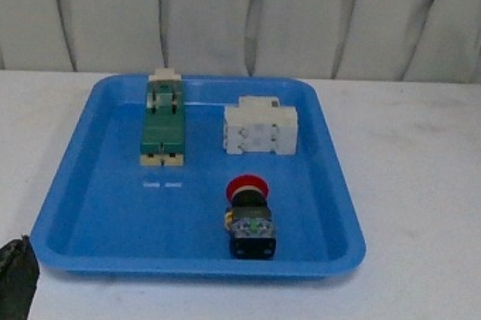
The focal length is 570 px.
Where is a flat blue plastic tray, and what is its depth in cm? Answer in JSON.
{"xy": [108, 218], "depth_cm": 51.5}
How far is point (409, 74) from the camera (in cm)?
74.8
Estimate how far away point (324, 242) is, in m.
0.482
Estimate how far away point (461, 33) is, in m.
0.704
